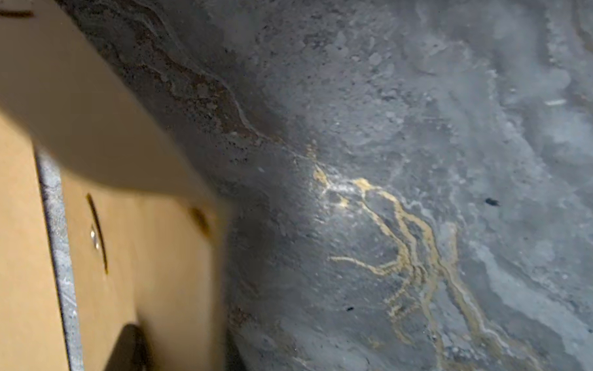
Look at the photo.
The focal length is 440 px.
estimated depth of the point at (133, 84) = 6.8 in.
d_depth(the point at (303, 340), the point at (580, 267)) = 1.5 in.
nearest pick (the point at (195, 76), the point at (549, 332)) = The point at (195, 76).
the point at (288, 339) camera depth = 8.8 in.
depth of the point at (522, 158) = 6.6 in.
